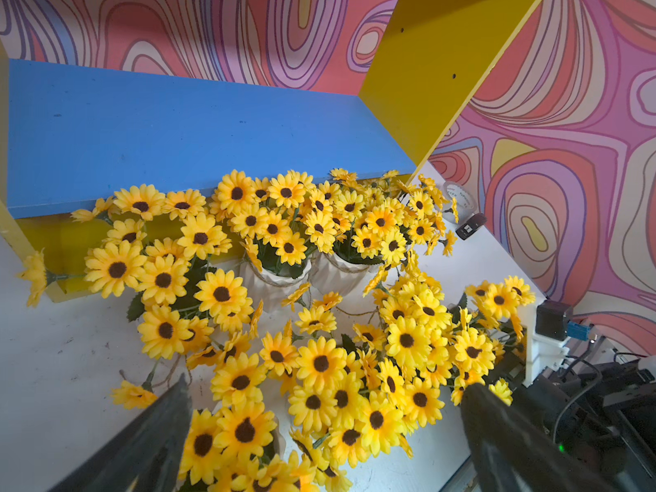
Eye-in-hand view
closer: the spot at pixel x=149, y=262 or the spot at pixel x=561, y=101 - the spot at pixel x=149, y=262
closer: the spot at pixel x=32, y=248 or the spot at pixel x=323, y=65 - the spot at pixel x=32, y=248
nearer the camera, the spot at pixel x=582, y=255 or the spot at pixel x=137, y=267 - the spot at pixel x=137, y=267
